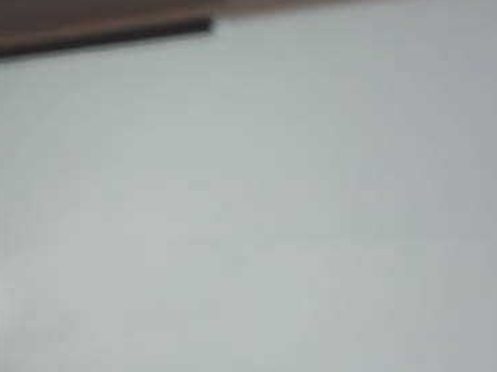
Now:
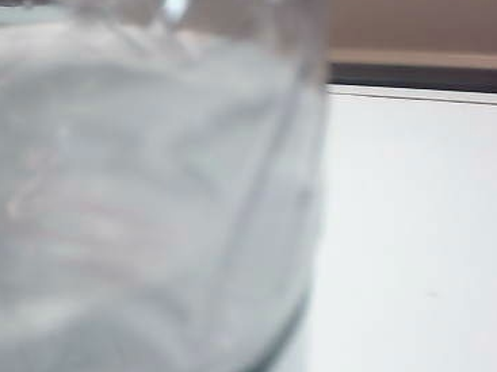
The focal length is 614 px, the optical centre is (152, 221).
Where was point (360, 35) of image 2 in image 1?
[110, 16]
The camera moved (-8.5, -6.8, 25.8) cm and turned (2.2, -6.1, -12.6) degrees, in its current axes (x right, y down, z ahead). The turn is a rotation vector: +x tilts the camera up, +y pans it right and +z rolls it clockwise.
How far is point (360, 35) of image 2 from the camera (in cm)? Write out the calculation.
Match in image 1: (110, 16)
Lens distortion: small
Corrected for the turn = (110, 16) rotated by (-2.2, 6.1, 12.6) degrees = (218, 44)
Disparity in x = 218 - 360 = -142 px
Pixels from centre = 218 - 152 = 66 px
Depth = (focal length * move right - pixels from centre * move ahead) / disparity = (614 * (-8.5) - 66 * 25.8) / (-142) = (-5219 - 1702.8) / (-142) = -6921.8 / (-142) = 48.7 cm
